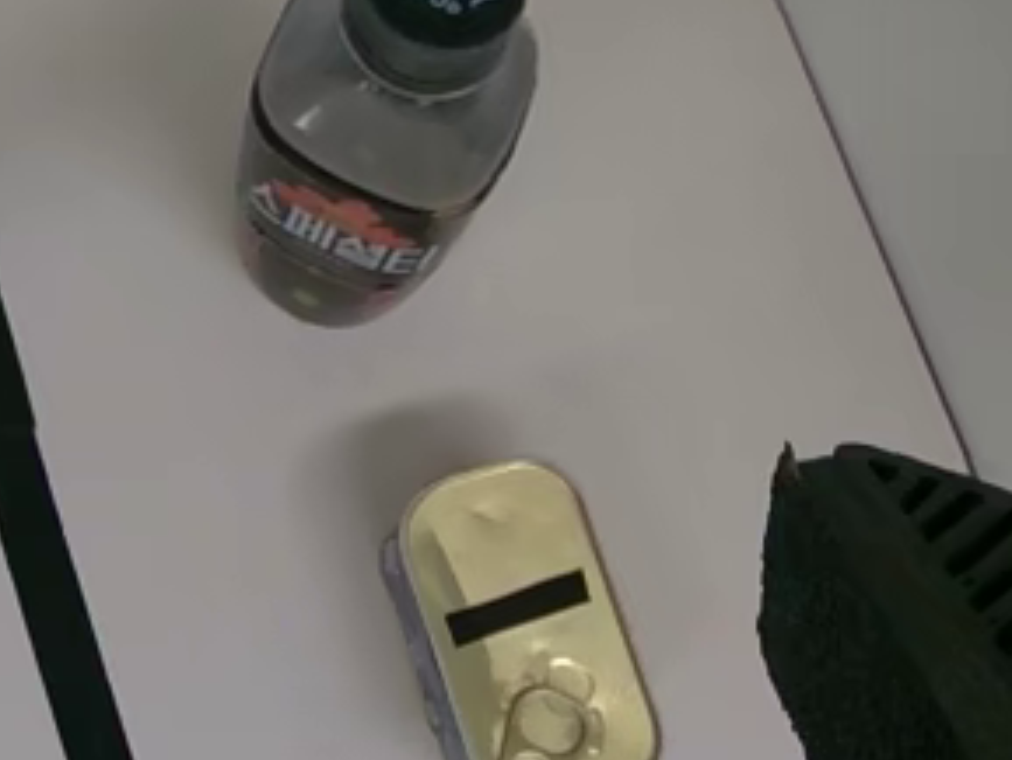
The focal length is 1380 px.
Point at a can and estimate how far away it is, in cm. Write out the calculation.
Location: (537, 698)
Endpoints: (418, 677), (617, 611)
Size in pixels = sqrt((617 - 418)^2 + (677 - 611)^2) = 210 px
Physical size ≈ 6.0 cm
Distance = focal length * physical size / size in pixels = 1380 * 6.0 / 210 = 39.4 cm
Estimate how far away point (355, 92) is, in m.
0.321
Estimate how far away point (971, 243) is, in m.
0.463
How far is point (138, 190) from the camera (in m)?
0.449
